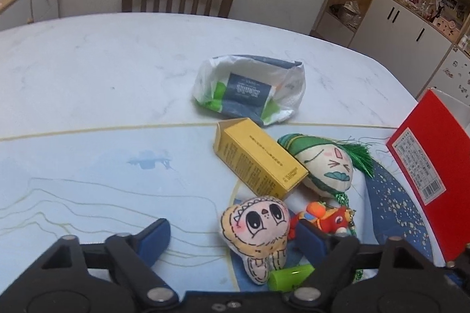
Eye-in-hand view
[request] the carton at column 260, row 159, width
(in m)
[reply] 0.042 meters
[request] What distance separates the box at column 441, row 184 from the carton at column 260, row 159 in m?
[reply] 0.235 meters
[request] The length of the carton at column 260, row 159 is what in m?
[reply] 0.079 meters
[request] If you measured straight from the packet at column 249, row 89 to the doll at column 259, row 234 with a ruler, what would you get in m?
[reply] 0.145 meters
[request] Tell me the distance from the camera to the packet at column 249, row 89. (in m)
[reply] 0.235 meters
